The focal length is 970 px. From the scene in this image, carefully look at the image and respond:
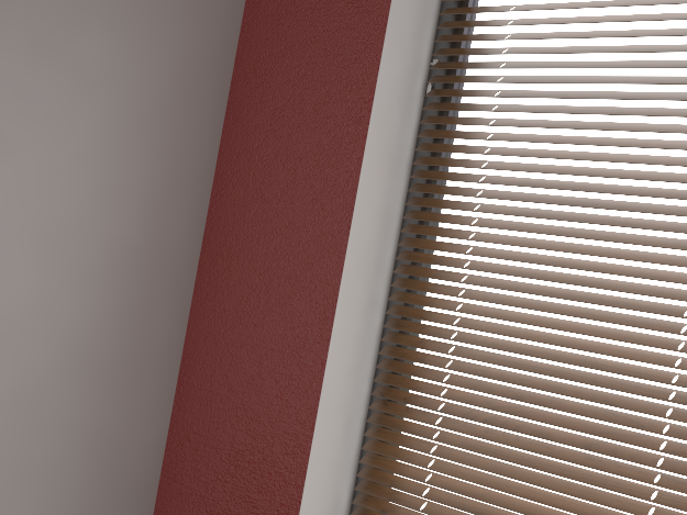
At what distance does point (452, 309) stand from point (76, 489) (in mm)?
1045

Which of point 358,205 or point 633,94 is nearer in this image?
point 633,94

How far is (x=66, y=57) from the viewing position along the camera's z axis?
2268 mm

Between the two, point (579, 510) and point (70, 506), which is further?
point (70, 506)

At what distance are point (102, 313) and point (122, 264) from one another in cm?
13

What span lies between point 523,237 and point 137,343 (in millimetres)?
1025

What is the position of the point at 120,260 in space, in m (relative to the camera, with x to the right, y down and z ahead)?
(-0.56, 0.01, 2.46)

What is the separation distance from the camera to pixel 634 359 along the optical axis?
2.07 m

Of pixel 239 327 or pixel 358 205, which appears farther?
pixel 239 327

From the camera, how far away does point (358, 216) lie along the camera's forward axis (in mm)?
2385

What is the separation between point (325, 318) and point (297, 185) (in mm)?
362

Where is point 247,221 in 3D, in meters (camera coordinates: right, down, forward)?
(-0.25, -0.10, 2.58)

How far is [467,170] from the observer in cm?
247

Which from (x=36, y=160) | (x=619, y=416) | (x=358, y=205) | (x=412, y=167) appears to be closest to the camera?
(x=619, y=416)

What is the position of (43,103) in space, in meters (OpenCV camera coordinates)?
(-0.69, -0.35, 2.23)

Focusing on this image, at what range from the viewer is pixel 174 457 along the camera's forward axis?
2.63 metres

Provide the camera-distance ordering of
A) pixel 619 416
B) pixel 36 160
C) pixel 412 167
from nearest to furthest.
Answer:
pixel 619 416 → pixel 36 160 → pixel 412 167

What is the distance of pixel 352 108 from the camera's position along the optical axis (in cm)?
241

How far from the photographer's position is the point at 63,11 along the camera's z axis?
2247 mm

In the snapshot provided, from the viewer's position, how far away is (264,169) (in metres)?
2.57

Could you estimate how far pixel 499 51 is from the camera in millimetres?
2388

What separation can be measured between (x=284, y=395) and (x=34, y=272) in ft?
2.20

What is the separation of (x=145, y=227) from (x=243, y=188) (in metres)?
0.28
